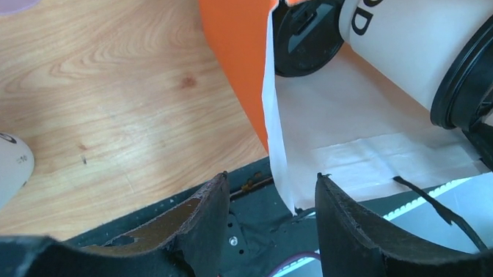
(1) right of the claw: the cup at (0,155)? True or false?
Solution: false
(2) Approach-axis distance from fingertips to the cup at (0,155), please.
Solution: 71 millimeters
